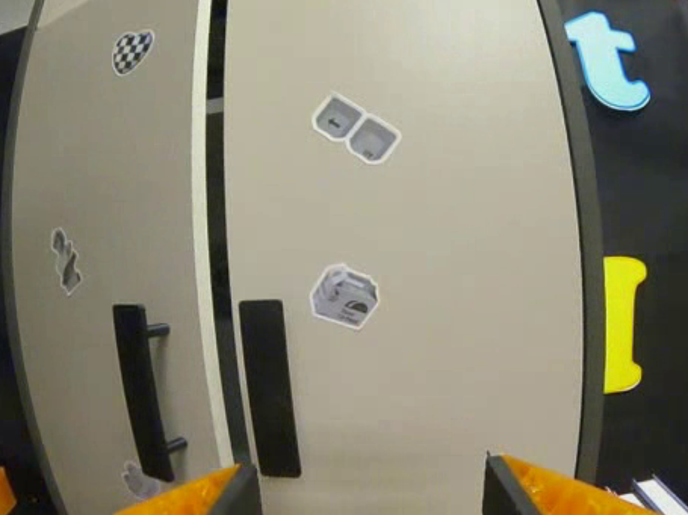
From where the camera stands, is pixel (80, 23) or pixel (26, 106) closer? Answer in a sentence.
Depth-wise, of pixel (80, 23) and pixel (26, 106), the nearer is pixel (80, 23).

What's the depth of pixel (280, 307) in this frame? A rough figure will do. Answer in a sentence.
The z-distance from the camera to pixel (280, 307) is 29 centimetres.

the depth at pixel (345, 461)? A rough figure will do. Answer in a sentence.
From the lens, pixel (345, 461) is about 30 centimetres away.

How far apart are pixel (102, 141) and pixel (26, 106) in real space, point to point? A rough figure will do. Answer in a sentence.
The actual distance between pixel (102, 141) and pixel (26, 106) is close to 18 centimetres.

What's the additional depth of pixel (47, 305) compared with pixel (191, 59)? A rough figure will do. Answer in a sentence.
How much farther pixel (47, 305) is than pixel (191, 59) from the camera: 10 centimetres.

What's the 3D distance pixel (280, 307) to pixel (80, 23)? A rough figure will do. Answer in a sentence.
The estimated distance from pixel (80, 23) to pixel (280, 307) is 31 centimetres.

